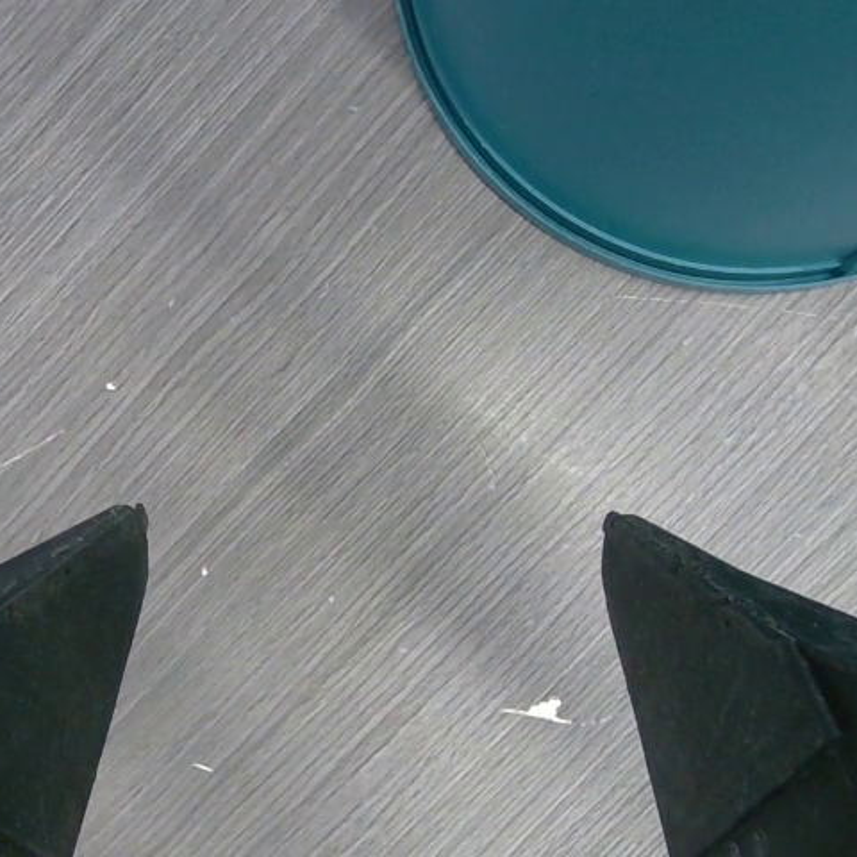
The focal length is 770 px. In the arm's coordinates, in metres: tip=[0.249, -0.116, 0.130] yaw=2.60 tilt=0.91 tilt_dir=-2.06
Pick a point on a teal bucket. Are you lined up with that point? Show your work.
Teal bucket: at (750, 143)
Spot straight below the gripper: (402, 497)
Gap right in the image ≈ 0.084 m
Gap up in the image ≈ 0.084 m
Image right, in the arm's axes = (cos(yaw), sin(yaw)) = (cos(2.60), sin(2.60)) = (-0.857, 0.516)
Image up, in the arm's axes = (-sin(yaw), cos(yaw)) = (-0.516, -0.857)
Move = gap right · image right + gap up · image up = 0.084 · (-0.857, 0.516) + 0.084 · (-0.516, -0.857) = (-0.115, -0.029) m
Goal = tip + move = (0.249, -0.116) + (-0.115, -0.029) = (0.134, -0.145) m
Distance to move = √((-0.115)² + (-0.029)²) = 0.119 m
Lined up (within 0.02 m)? 0.119 ≥ 0.02, so no
